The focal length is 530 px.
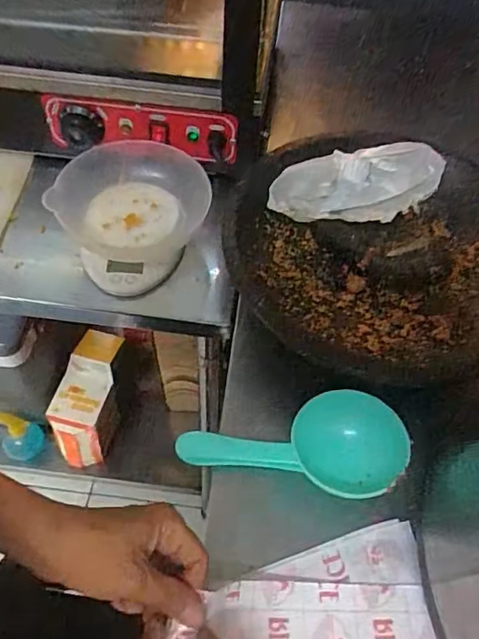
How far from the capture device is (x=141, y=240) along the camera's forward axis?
0.600 meters

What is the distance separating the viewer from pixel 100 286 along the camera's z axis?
1.949ft

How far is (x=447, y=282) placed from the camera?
0.551m

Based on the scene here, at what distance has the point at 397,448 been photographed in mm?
458

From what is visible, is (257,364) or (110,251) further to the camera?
(110,251)

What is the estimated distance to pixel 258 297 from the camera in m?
0.531

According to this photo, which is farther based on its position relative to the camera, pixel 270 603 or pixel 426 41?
pixel 426 41

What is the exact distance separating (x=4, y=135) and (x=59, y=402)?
61.7 centimetres

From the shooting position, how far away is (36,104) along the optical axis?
61.8 cm

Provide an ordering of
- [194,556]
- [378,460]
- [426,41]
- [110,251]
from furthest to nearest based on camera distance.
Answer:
1. [426,41]
2. [110,251]
3. [378,460]
4. [194,556]

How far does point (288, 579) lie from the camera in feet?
1.405

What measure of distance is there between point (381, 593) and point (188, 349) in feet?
2.429

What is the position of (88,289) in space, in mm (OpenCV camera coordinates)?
(-170, -33, 594)

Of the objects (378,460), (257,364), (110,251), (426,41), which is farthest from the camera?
(426,41)

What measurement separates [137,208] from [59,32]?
0.218 metres

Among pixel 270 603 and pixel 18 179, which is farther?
pixel 18 179

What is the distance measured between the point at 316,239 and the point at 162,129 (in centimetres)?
22.9

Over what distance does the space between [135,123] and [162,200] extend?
96 millimetres

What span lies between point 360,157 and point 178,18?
0.838 feet

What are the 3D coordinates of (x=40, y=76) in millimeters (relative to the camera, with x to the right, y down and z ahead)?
(-221, -270, 584)

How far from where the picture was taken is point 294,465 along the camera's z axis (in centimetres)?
47.5

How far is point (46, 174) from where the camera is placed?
27.06 inches

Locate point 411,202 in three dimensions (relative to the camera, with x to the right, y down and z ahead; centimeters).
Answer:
(19.3, -13.1, 59.2)
